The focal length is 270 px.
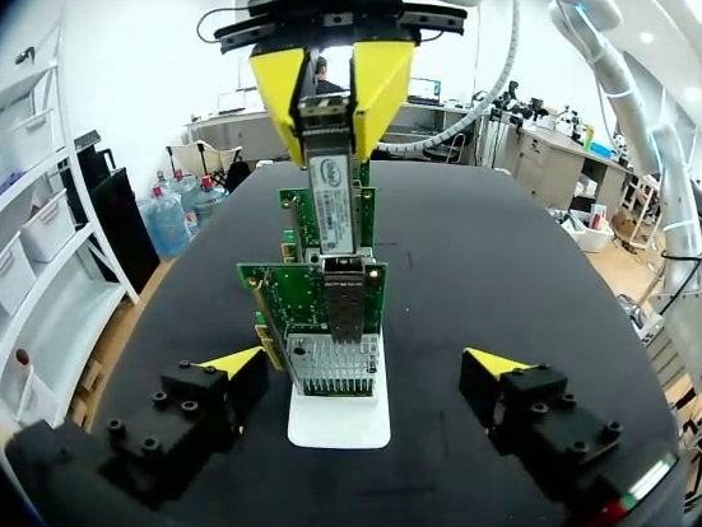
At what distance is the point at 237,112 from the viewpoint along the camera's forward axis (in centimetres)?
217.3

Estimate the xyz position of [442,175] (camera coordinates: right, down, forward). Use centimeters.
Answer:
(21.7, -21.0, 58.6)

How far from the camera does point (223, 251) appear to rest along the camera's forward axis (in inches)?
14.51

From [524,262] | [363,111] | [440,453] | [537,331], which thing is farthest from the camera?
[524,262]

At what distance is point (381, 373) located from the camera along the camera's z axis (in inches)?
8.70

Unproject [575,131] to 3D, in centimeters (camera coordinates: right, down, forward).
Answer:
(236.8, -138.4, 182.7)

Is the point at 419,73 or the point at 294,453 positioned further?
the point at 419,73

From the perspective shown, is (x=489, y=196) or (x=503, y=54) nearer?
(x=489, y=196)

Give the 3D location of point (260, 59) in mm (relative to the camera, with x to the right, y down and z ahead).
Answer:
(-48, -104, 102)

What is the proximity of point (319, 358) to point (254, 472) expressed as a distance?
0.12 metres

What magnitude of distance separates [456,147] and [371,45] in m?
2.04

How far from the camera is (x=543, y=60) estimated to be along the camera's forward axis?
1.76 m

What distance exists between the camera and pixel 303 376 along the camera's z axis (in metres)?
0.16

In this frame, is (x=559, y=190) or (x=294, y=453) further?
(x=559, y=190)

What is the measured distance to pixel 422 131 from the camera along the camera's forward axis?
2383 mm

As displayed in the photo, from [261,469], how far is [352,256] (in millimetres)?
183

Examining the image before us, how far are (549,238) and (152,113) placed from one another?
8.842 ft

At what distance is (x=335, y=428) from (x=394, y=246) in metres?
0.26

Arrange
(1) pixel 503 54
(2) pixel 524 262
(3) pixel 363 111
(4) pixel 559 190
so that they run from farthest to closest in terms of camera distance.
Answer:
(1) pixel 503 54 → (4) pixel 559 190 → (2) pixel 524 262 → (3) pixel 363 111

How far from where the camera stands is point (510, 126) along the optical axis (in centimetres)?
173.5

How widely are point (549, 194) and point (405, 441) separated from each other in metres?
2.11

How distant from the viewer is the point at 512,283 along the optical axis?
1.010ft

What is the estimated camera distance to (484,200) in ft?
1.61
